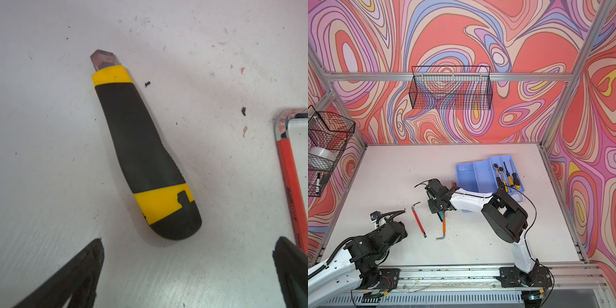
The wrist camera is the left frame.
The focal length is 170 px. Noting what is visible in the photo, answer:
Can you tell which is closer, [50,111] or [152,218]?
[152,218]

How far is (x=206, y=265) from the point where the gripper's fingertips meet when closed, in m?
0.058

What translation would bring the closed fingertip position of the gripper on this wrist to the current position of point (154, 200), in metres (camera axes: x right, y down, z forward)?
(-0.017, -0.018, 0.033)

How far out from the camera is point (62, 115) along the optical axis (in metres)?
0.157

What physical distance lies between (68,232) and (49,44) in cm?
14.8

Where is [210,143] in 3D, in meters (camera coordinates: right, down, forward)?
(0.053, -0.009, 0.152)

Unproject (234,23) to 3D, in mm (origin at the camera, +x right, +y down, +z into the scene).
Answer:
(92, -139, 179)

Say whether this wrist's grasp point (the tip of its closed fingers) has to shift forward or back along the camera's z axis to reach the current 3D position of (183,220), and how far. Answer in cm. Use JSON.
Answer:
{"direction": "forward", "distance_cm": 3.0}

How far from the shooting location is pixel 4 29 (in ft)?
0.565

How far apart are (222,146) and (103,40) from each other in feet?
0.476

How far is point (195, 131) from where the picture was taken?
15.5 cm

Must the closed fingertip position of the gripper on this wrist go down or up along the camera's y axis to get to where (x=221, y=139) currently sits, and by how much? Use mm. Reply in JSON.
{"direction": "up", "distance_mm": 62}

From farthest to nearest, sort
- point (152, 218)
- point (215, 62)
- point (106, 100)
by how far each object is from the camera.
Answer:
point (215, 62) → point (106, 100) → point (152, 218)

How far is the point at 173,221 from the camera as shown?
0.402 ft

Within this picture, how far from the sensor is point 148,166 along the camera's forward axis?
13.1cm

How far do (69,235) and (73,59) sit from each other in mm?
136

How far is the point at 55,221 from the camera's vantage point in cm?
14.2

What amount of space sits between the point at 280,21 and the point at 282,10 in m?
0.018

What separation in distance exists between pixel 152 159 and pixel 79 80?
93mm

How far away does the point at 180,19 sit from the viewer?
0.586 feet

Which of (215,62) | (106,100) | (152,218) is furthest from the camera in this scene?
(215,62)

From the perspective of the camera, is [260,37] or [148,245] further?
[260,37]

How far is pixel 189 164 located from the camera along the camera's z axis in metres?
0.149

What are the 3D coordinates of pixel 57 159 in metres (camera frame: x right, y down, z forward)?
(-0.072, 0.004, 0.150)

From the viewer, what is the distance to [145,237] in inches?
5.44

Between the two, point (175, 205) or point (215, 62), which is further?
point (215, 62)

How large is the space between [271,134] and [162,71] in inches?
4.81
